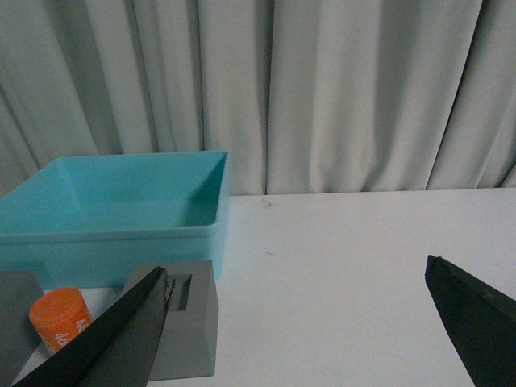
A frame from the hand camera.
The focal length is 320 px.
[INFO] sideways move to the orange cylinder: Left 7.7 inches.
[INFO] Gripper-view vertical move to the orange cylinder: Down.
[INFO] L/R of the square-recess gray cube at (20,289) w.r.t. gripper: Left.
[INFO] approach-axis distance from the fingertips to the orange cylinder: 5.0 inches.
